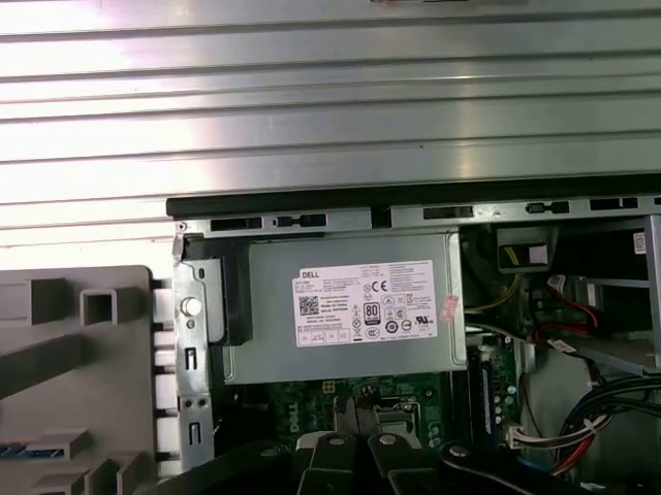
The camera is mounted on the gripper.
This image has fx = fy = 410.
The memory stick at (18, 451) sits 13.6 inches from the camera.
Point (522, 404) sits 14.7 inches from the camera.
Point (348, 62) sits 15.2 inches from the camera.
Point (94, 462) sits 14.4 inches from the camera.
